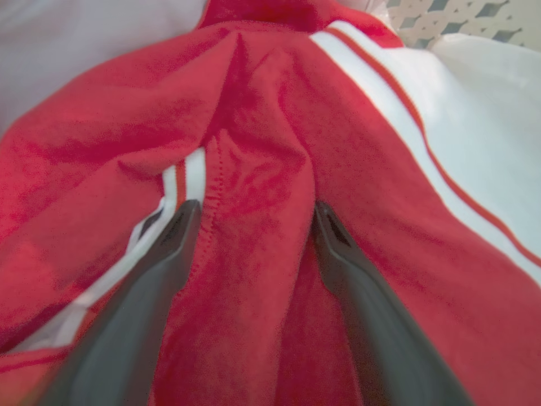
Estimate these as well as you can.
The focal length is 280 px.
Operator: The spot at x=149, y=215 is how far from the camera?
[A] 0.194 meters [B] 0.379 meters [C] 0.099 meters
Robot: [C] 0.099 meters
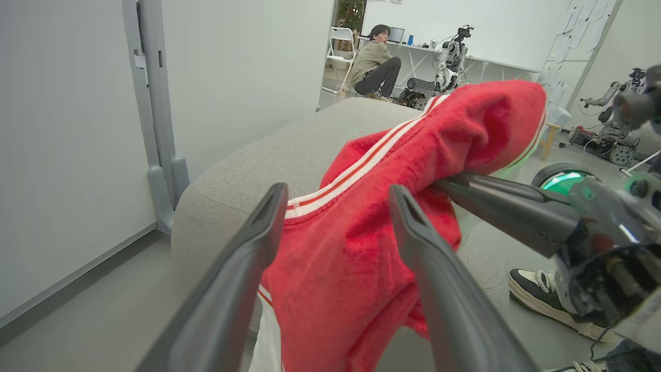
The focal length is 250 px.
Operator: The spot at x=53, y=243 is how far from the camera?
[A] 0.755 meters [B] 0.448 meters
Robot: [B] 0.448 meters
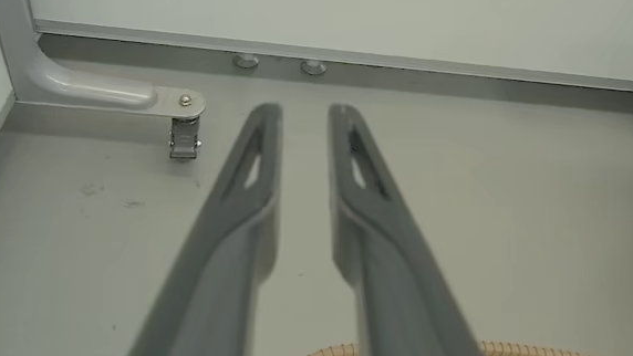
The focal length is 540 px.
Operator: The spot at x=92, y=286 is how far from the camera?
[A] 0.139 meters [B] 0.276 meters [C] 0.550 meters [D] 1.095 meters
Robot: [C] 0.550 meters
